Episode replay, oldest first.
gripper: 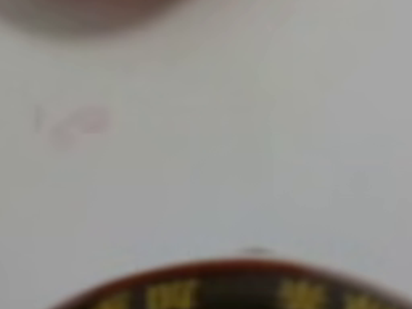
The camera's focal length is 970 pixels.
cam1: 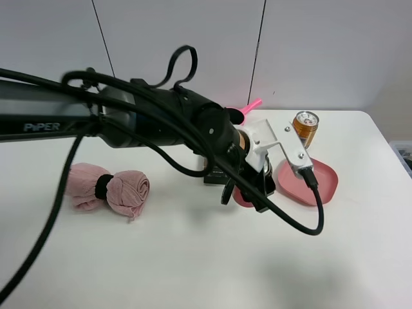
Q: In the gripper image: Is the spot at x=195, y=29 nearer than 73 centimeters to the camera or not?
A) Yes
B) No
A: A
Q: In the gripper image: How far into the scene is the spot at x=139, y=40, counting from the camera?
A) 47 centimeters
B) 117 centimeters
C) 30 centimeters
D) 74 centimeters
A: C
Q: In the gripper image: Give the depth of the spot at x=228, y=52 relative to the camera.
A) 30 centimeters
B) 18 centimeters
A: A
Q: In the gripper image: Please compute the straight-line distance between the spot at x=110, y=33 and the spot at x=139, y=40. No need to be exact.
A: 1 centimeter
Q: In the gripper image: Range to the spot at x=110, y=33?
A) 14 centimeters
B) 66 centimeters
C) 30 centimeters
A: C
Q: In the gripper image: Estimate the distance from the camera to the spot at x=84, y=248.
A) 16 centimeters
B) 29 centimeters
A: B
